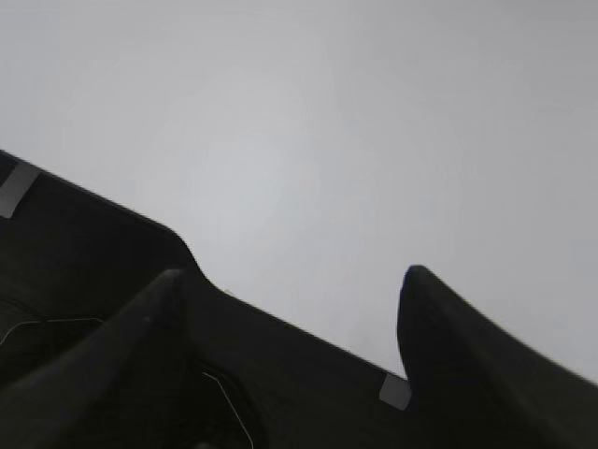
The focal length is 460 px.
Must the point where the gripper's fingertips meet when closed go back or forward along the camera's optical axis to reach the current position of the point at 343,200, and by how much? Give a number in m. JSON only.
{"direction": "forward", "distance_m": 0.211}

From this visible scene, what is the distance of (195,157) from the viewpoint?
34.4 centimetres

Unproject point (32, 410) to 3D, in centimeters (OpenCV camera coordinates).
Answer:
(-3.7, 2.8, 6.4)

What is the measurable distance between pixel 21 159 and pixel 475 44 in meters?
0.367

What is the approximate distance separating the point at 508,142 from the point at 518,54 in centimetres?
8.4

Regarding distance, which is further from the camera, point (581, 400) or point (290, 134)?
point (290, 134)

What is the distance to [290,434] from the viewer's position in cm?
89.3

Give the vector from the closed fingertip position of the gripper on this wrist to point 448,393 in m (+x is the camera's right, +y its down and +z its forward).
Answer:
(0.030, 0.011, -0.030)

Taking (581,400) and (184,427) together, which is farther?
(184,427)

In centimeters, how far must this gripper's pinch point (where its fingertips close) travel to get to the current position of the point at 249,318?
89.2

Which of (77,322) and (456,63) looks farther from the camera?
(77,322)

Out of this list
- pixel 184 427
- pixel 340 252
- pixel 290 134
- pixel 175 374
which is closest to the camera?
pixel 175 374

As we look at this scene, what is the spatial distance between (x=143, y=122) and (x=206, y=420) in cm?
58.9

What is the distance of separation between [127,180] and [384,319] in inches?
8.17

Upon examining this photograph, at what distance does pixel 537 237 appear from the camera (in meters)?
0.324

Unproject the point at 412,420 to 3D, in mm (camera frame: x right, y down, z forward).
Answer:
(221, 422, 916)

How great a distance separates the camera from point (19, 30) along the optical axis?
0.381 meters

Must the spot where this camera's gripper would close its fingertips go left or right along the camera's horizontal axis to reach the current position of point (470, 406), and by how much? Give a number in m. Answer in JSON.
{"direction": "right", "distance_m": 0.030}

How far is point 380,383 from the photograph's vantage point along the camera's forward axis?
36.60 inches

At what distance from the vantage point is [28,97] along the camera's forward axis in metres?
0.359

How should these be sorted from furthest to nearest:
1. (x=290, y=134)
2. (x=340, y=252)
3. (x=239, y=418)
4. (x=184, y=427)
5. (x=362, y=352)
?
(x=239, y=418), (x=184, y=427), (x=290, y=134), (x=340, y=252), (x=362, y=352)

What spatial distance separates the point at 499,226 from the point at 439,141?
7.6 cm

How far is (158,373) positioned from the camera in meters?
0.096

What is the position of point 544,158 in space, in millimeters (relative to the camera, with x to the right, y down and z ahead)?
(182, -37, 346)

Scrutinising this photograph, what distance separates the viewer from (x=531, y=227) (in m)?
0.326

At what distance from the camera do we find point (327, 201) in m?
0.332

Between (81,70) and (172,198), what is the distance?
5.35 inches
